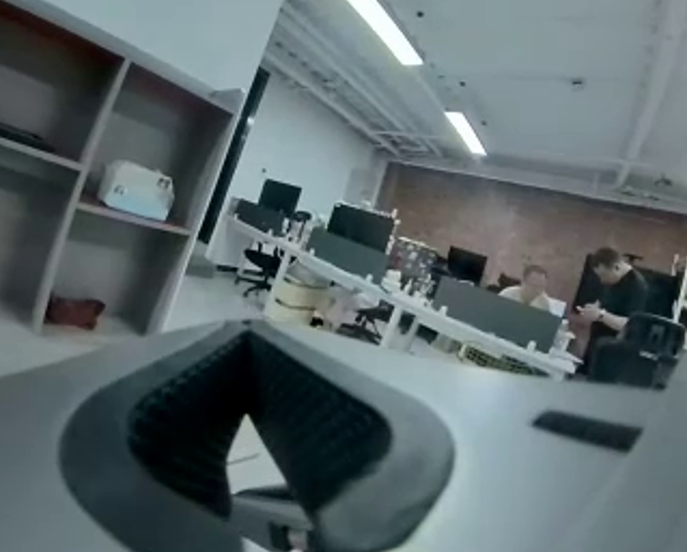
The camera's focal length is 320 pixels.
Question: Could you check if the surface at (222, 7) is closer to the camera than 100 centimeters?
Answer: yes

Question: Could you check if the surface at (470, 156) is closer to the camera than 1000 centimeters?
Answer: yes

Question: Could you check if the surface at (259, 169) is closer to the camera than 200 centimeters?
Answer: no

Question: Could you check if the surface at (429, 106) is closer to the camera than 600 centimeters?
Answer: yes

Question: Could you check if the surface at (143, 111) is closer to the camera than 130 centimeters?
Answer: yes

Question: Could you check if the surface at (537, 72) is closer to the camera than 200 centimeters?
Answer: no

